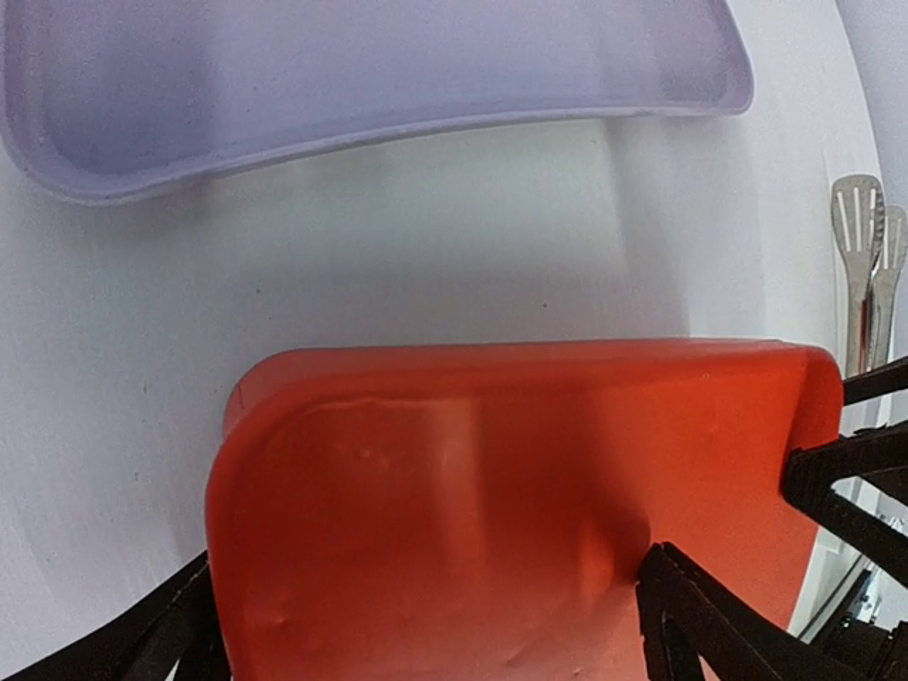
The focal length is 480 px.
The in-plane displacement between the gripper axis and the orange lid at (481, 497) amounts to 0.3 in to the right and 1.3 in up.
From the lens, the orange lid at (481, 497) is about 2.9 in away.
